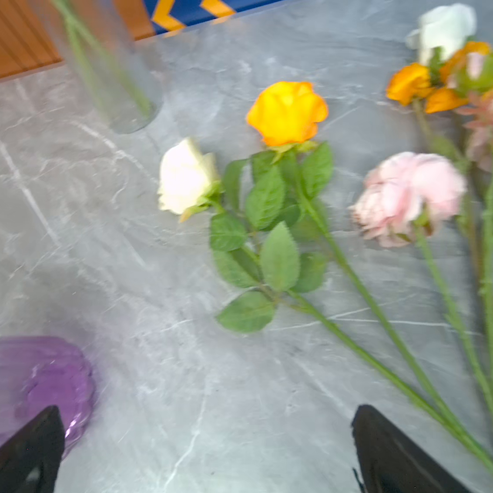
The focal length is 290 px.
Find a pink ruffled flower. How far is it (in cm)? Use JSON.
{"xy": [416, 182], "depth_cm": 21.9}
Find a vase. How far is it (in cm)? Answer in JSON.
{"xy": [91, 38], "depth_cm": 30.9}
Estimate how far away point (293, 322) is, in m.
0.25
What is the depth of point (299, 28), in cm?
37.8
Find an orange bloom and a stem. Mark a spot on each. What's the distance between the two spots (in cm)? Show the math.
Orange bloom: pixel (288, 109), depth ≈ 28.0 cm
Stem: pixel (363, 354), depth ≈ 22.5 cm
Difference across the image ≈ 20.5 cm
Depth difference = 28.0 - 22.5 = 5.5 cm
Straight-line distance = √(difference across the image² + depth difference²) = √(20.5² + 5.5²) = 21.2 cm
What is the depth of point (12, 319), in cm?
33.9
